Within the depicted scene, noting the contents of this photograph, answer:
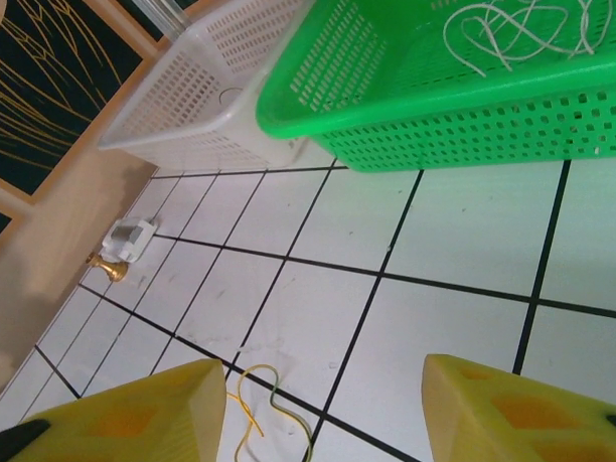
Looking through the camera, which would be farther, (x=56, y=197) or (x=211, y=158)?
(x=56, y=197)

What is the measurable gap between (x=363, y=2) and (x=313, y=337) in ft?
1.071

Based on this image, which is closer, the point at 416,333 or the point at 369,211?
the point at 416,333

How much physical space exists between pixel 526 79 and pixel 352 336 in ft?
0.590

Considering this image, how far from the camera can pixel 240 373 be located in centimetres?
30.8

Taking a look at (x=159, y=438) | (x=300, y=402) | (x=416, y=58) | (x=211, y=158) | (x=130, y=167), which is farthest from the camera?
(x=130, y=167)

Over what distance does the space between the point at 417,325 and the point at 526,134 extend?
12.8 cm

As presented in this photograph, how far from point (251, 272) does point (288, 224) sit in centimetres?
5.6

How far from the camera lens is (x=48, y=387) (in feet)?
1.572

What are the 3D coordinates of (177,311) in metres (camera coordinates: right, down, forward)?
(-0.133, 0.082, 0.406)

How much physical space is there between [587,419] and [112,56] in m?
0.803

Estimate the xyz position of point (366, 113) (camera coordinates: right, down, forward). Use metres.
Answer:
(0.034, -0.067, 0.227)

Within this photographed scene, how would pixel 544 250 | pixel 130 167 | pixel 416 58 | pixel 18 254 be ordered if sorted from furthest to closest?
pixel 130 167 > pixel 18 254 > pixel 416 58 > pixel 544 250

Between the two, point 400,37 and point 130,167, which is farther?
point 130,167

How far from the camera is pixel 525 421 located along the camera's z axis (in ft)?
0.229

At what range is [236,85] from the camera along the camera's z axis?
657 mm

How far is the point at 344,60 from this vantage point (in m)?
0.378

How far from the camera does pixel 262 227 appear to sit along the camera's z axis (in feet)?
1.308

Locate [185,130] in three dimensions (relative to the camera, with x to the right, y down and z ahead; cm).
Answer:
(-11.2, -9.2, 36.6)

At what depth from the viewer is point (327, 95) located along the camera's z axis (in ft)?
1.187

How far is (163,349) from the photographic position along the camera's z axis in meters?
0.383

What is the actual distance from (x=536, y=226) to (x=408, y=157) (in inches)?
3.85

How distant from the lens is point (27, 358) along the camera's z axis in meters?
0.562
